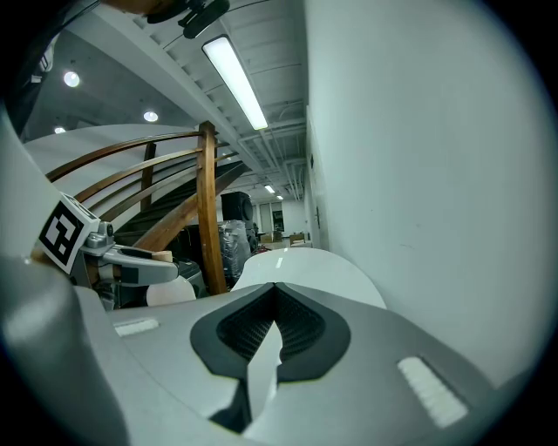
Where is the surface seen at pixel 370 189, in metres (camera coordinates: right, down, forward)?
(0.298, -0.104, 0.375)

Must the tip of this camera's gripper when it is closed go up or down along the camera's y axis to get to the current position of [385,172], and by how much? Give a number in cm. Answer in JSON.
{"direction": "up", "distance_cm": 18.1}

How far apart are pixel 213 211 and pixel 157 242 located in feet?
2.037

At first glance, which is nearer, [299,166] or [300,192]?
[299,166]

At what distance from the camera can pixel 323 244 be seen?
1.613 m

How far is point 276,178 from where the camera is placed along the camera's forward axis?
3262 mm

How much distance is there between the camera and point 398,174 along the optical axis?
0.750 feet

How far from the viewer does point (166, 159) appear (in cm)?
79.9

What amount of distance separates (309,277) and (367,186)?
0.411 meters

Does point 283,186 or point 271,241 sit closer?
point 283,186

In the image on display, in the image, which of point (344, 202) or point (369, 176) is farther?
point (344, 202)

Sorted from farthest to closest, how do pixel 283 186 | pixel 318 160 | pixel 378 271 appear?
1. pixel 283 186
2. pixel 318 160
3. pixel 378 271

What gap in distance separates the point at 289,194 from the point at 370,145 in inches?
137.01

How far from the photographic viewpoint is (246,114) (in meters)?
1.164

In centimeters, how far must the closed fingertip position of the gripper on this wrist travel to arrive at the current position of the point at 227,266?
176.3

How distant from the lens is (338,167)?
0.656 metres

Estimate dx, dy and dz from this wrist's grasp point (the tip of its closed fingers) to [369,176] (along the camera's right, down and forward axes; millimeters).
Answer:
(299, -198, 259)

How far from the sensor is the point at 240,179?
3136mm

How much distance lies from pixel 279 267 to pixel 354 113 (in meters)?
0.746

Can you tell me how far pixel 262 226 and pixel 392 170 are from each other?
153.98 inches

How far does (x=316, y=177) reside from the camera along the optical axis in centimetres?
146.3

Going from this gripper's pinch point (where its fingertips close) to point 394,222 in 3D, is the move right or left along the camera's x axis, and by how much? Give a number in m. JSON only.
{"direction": "right", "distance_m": 0.297}

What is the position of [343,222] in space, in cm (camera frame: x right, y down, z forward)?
(36.8, 0.5, 69.8)

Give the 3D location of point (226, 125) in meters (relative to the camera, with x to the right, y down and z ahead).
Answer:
(-0.683, -1.267, 1.471)

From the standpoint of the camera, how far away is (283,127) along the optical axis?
1.603 meters

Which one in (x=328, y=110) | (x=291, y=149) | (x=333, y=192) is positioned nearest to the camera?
(x=328, y=110)

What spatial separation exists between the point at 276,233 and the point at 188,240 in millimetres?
2774
